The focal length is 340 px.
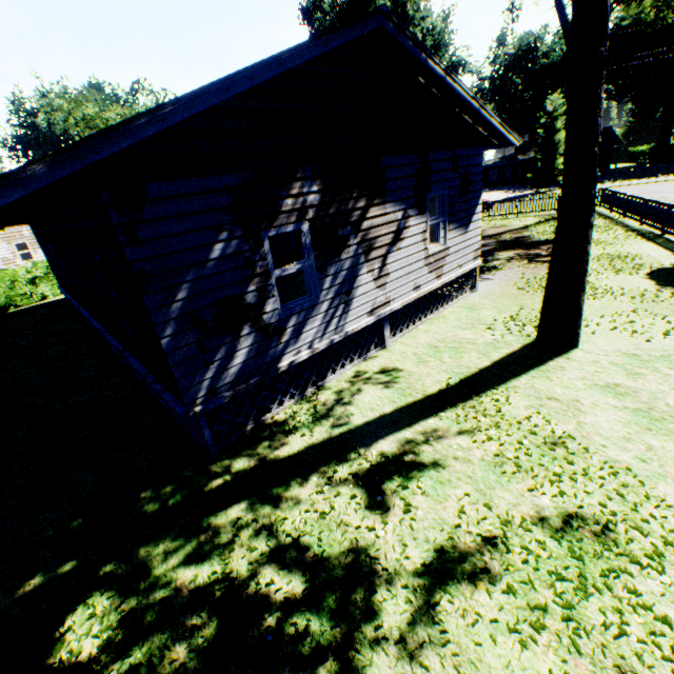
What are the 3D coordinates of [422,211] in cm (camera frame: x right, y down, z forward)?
(223, -327, 875)

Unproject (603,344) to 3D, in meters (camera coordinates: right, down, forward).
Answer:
(5.99, 0.18, 7.56)

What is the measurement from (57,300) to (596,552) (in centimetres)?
2733

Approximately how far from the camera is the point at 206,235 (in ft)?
16.9

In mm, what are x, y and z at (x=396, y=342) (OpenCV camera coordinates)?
(1613, 157, 9133)

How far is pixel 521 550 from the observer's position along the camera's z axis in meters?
3.86

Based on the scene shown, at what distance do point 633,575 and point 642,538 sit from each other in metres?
0.56

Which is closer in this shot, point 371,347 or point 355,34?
point 355,34

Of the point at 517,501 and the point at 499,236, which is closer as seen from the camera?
the point at 517,501

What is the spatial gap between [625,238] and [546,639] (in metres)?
18.0

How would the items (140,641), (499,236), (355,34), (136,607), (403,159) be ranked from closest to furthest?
(140,641) → (136,607) → (355,34) → (403,159) → (499,236)

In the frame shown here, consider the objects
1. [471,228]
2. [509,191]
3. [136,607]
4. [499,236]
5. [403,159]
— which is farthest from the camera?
[509,191]

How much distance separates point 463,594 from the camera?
139 inches

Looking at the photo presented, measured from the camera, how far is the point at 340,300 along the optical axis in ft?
24.3

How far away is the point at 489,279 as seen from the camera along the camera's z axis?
12.8 meters

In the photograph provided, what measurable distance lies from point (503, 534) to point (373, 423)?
2.69 m

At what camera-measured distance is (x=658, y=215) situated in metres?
15.3

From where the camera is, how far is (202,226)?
5.10 m

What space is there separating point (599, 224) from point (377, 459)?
20722mm

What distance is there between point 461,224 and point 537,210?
61.6ft

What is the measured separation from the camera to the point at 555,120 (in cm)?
3428

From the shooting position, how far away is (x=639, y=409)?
563 cm

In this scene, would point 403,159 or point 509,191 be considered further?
point 509,191
